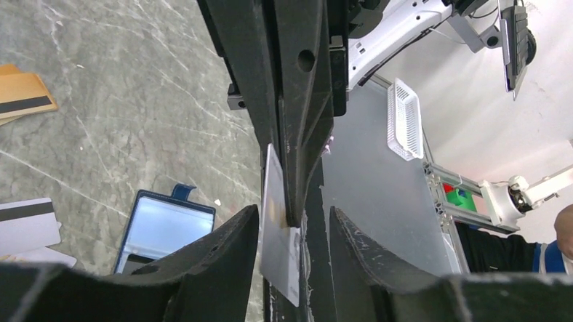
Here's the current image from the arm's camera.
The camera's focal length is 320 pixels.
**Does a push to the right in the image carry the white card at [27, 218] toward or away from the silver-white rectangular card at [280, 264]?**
toward

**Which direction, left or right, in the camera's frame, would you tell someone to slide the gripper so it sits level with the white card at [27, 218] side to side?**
left

